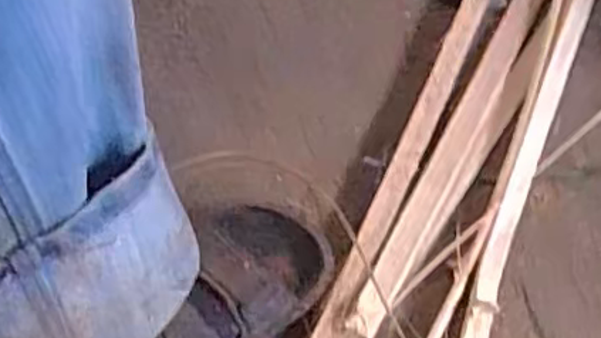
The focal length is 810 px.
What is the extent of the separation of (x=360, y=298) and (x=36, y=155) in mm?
289

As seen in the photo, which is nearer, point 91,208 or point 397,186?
point 91,208

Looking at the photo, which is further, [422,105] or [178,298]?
[422,105]

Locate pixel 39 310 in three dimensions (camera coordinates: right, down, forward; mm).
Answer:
(-128, 70, 412)

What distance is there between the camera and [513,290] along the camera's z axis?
59.3cm

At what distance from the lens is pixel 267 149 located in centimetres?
64.4

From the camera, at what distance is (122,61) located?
40.0 cm

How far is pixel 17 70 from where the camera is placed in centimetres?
33.4

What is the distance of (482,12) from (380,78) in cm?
10.2

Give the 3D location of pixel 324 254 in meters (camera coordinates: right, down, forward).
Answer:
(0.018, 0.062, 0.588)

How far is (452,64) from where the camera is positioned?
0.658 m

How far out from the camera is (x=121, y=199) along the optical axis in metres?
0.419

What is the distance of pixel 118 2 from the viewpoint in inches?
15.09

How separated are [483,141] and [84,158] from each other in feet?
1.136

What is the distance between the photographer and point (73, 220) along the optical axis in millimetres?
399

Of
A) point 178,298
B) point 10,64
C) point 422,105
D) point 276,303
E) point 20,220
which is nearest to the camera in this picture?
point 10,64

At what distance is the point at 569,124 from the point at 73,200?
411 millimetres

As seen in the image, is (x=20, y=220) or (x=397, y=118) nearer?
(x=20, y=220)

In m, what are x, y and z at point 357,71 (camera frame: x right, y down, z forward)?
(0.050, -0.084, 0.704)

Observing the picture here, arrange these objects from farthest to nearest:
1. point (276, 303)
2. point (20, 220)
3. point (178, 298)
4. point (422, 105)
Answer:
point (422, 105)
point (276, 303)
point (178, 298)
point (20, 220)

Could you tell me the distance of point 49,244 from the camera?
0.395m

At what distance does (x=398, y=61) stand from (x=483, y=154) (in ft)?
0.371

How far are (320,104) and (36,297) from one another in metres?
0.332
